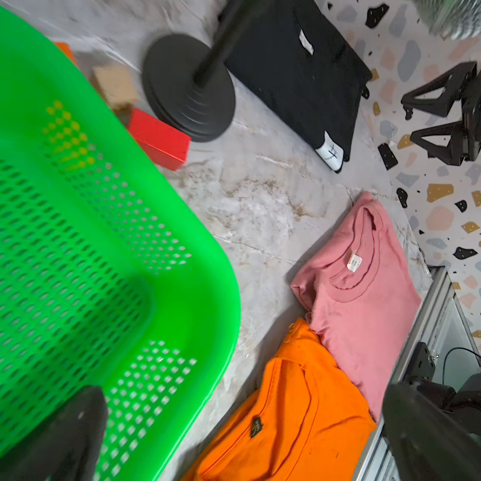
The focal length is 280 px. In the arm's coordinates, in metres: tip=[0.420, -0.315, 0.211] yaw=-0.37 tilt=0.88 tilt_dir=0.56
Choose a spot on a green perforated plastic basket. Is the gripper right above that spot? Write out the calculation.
Green perforated plastic basket: at (40, 277)
Going straight down, the gripper lands at: (119, 336)
Error right in the picture ≈ -0.062 m
Error up in the picture ≈ 0.047 m
Picture right, in the arm's axes = (cos(yaw), sin(yaw)) = (cos(-0.37), sin(-0.37)) = (0.932, -0.362)
Picture up, in the arm's axes = (-sin(yaw), cos(yaw)) = (0.362, 0.932)
Move = error right × picture right + error up × picture up = -0.062 × (0.932, -0.362) + 0.047 × (0.362, 0.932) = (-0.041, 0.066) m
Goal = tip + move = (0.420, -0.315) + (-0.041, 0.066) = (0.379, -0.249) m
Length of the move = √((-0.041)² + 0.066²) = 0.078 m
Lined up (within 0.02 m)? 0.078 ≥ 0.02, so no
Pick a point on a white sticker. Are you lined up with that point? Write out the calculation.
White sticker: at (354, 261)
Going straight down, the gripper lands at: (119, 336)
Error right in the picture ≈ 0.315 m
Error up in the picture ≈ 0.079 m
Picture right, in the arm's axes = (cos(yaw), sin(yaw)) = (cos(-0.37), sin(-0.37)) = (0.932, -0.362)
Picture up, in the arm's axes = (-sin(yaw), cos(yaw)) = (0.362, 0.932)
Move = error right × picture right + error up × picture up = 0.315 × (0.932, -0.362) + 0.079 × (0.362, 0.932) = (0.322, -0.040) m
Goal = tip + move = (0.420, -0.315) + (0.322, -0.040) = (0.742, -0.355) m
Length of the move = √(0.322² + (-0.040)²) = 0.324 m
Lined up (within 0.02 m)? 0.324 ≥ 0.02, so no
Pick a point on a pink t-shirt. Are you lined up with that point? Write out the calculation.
Pink t-shirt: at (363, 303)
Going straight down, the gripper lands at: (119, 336)
Error right in the picture ≈ 0.340 m
Error up in the picture ≈ 0.021 m
Picture right, in the arm's axes = (cos(yaw), sin(yaw)) = (cos(-0.37), sin(-0.37)) = (0.932, -0.362)
Picture up, in the arm's axes = (-sin(yaw), cos(yaw)) = (0.362, 0.932)
Move = error right × picture right + error up × picture up = 0.340 × (0.932, -0.362) + 0.021 × (0.362, 0.932) = (0.324, -0.104) m
Goal = tip + move = (0.420, -0.315) + (0.324, -0.104) = (0.744, -0.419) m
Length of the move = √(0.324² + (-0.104)²) = 0.340 m
Lined up (within 0.02 m)? 0.340 ≥ 0.02, so no
